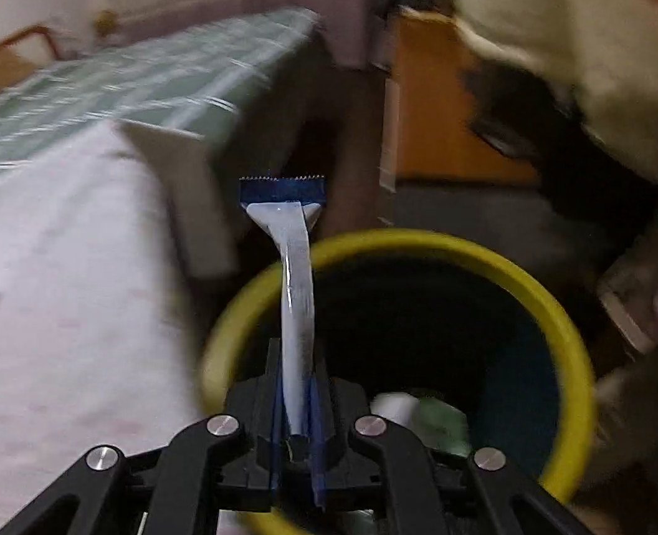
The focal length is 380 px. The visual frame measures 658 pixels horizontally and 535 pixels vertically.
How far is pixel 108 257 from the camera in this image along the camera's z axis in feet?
0.764

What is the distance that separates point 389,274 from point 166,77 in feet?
4.115

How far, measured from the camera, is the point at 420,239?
286mm

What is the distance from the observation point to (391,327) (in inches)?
13.06

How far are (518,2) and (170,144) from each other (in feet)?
1.283

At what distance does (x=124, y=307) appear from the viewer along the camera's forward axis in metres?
0.202

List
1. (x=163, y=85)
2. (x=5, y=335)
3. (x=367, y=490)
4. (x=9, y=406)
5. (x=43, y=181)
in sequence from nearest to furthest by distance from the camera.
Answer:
(x=367, y=490) < (x=9, y=406) < (x=5, y=335) < (x=43, y=181) < (x=163, y=85)

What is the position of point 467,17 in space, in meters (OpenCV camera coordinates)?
(0.138, -0.235, 0.291)

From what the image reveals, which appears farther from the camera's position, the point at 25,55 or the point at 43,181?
the point at 25,55

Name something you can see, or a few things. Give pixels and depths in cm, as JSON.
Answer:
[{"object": "yellow-rimmed trash bin", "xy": [534, 298], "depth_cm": 23.9}]

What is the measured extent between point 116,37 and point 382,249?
3.566 meters

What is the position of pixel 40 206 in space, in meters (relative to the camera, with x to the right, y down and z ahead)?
(-0.270, -0.056, 0.282)

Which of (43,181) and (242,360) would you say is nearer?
(242,360)

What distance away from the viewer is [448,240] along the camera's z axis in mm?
282

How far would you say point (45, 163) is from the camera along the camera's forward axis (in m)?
0.314

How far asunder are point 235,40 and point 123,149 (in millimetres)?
1381

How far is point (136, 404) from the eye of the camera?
15.9 cm

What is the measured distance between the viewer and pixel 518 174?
543mm
